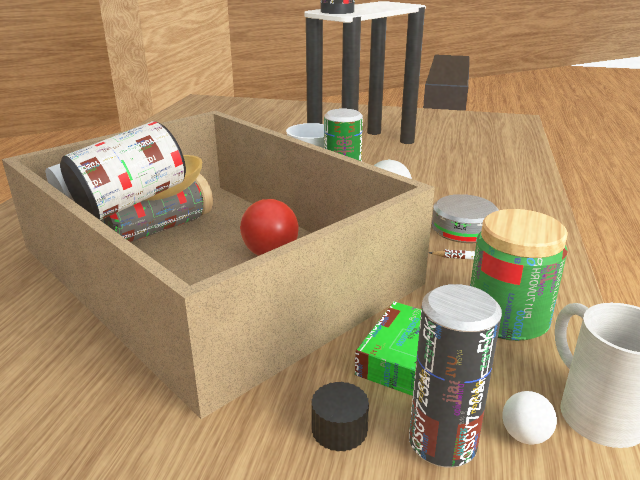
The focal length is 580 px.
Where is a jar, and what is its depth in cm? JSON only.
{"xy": [520, 269], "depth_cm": 52.5}
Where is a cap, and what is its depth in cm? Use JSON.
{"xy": [340, 416], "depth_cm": 44.0}
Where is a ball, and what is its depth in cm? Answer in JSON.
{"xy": [529, 417], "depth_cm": 43.4}
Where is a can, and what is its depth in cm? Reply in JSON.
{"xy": [123, 169], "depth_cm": 58.6}
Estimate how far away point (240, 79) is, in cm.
348.0
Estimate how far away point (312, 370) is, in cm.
53.1
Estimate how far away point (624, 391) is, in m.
0.426
